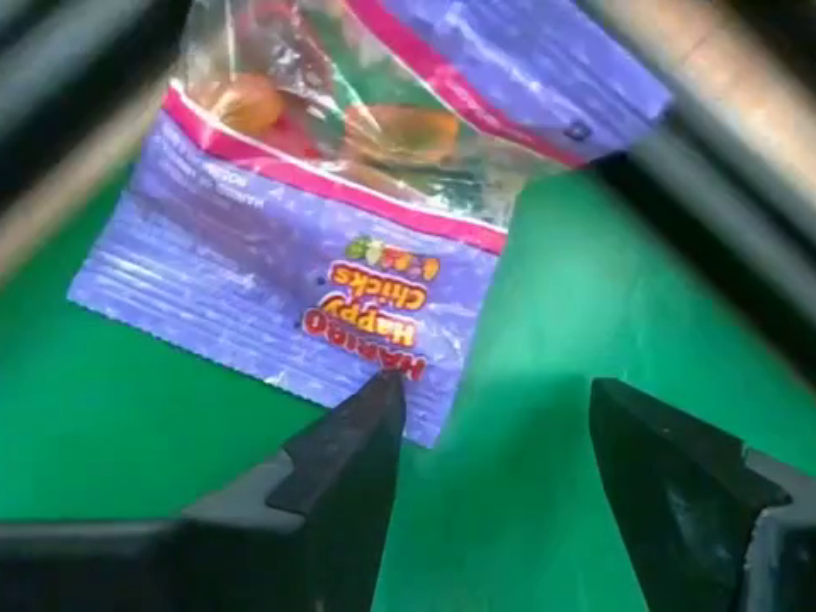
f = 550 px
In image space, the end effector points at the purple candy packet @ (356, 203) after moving up.
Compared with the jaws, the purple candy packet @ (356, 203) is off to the left.
